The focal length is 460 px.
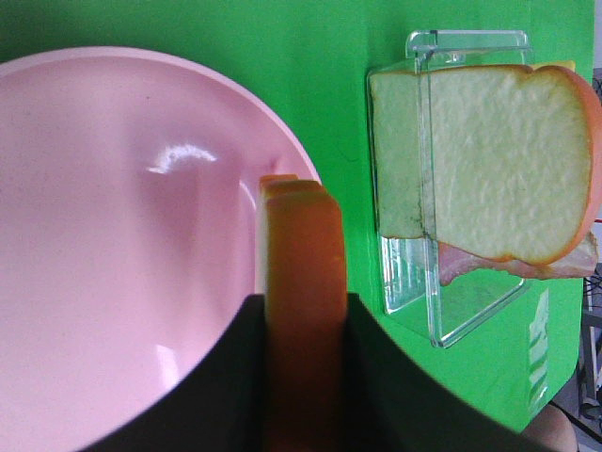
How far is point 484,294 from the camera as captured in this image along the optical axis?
14.14 inches

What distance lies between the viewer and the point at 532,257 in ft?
0.76

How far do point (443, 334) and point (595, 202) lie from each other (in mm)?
135

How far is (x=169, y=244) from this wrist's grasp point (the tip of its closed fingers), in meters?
0.12

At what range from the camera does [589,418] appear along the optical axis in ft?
8.89

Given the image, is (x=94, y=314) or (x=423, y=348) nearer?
(x=94, y=314)

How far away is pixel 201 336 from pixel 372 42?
0.21 meters

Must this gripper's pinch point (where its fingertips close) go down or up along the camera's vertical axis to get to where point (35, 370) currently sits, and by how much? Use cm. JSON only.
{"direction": "down", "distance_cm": 3.3}

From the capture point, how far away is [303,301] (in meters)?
0.10

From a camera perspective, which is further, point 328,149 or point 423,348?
point 423,348

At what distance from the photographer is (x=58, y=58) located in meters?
0.16

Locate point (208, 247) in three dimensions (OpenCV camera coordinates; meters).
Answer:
(-0.045, 0.021, 0.231)

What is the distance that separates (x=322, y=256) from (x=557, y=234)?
6.63 inches

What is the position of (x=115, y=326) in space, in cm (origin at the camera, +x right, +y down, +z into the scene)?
(-8.1, 5.3, 20.6)

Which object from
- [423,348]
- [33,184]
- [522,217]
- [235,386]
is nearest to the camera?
[235,386]

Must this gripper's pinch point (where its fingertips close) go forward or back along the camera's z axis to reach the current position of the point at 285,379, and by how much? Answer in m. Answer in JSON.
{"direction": "back", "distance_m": 0.028}

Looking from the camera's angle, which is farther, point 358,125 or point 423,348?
point 423,348

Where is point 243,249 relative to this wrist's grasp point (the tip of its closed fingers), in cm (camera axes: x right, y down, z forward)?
(-2.9, -0.9, 12.3)

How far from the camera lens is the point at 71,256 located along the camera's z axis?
7.52 inches

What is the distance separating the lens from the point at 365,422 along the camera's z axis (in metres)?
0.08

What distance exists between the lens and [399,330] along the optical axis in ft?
1.15

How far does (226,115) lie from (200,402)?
16.2cm

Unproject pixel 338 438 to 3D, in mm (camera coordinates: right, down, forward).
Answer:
(8, 47, 95)

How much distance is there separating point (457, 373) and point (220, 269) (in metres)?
0.28

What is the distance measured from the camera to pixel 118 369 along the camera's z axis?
20.8cm

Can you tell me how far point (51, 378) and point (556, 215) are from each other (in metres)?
0.23

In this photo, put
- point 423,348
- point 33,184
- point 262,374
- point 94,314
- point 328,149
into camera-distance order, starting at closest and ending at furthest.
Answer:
point 262,374 < point 33,184 < point 94,314 < point 328,149 < point 423,348
